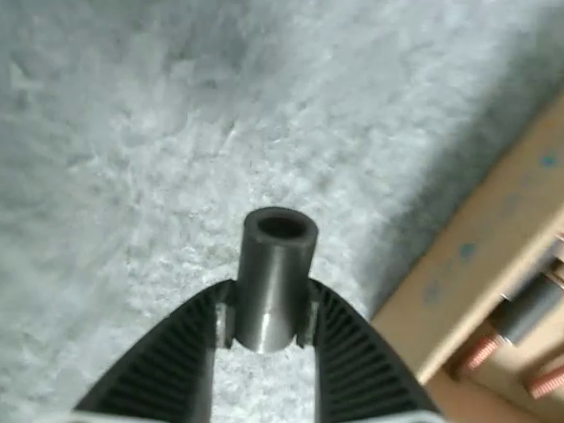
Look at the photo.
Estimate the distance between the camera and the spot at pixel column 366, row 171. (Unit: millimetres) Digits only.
188
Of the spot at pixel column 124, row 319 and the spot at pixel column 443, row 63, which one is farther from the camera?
spot at pixel column 124, row 319
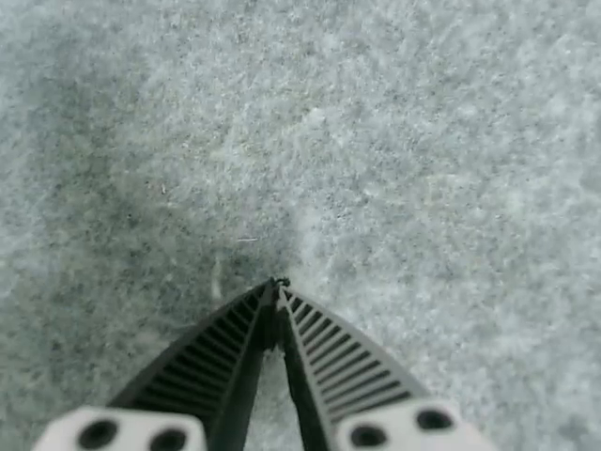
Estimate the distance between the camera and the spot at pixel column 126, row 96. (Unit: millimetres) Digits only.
145
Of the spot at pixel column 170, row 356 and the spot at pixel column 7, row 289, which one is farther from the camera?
spot at pixel column 7, row 289
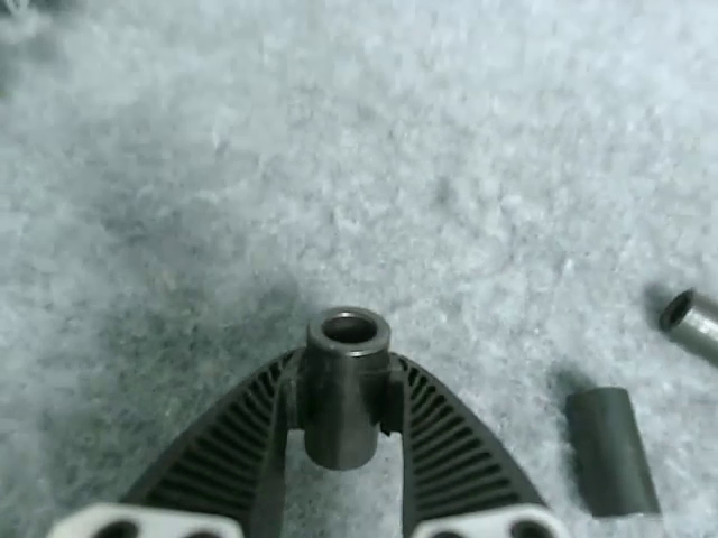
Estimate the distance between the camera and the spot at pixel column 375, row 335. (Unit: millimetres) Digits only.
118
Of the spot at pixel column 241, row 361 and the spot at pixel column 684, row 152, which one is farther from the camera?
spot at pixel column 684, row 152
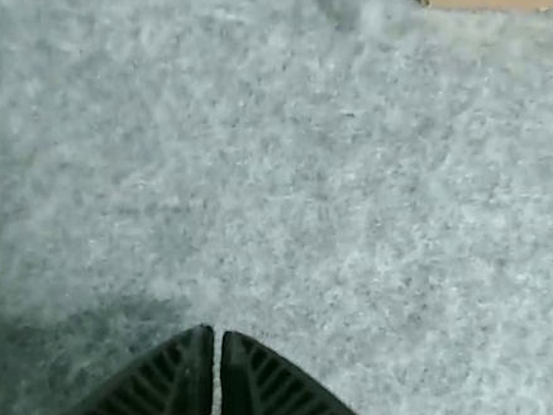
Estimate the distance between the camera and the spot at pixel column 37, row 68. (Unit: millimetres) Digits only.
156
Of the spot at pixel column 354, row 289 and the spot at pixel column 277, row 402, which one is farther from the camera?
spot at pixel column 354, row 289
